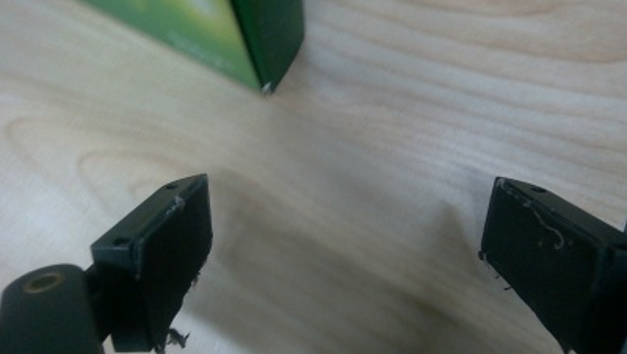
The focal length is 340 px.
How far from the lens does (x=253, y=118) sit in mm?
118

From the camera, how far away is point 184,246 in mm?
78

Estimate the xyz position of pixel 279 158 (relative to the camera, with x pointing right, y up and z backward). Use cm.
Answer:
(-1.1, 0.6, -11.5)

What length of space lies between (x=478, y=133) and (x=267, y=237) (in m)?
0.080

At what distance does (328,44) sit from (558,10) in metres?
0.088

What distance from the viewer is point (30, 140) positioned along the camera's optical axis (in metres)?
0.116

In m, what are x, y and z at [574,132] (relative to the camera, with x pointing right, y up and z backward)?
(0.090, 0.015, -0.117)

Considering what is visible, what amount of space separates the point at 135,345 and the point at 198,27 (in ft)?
0.271

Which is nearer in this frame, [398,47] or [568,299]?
[568,299]

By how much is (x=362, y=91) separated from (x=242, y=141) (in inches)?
1.79

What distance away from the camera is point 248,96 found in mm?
120

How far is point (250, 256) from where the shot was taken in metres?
0.108

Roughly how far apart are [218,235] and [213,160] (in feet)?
0.083

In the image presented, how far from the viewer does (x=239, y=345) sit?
0.102 metres

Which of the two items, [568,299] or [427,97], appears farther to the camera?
[427,97]

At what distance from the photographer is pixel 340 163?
11.4 centimetres

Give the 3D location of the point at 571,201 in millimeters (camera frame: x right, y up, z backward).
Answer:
(85, -8, -112)

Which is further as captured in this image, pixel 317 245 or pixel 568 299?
pixel 317 245

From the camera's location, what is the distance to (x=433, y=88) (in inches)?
4.73

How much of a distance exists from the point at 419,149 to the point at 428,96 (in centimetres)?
2.0

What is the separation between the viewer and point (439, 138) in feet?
0.382
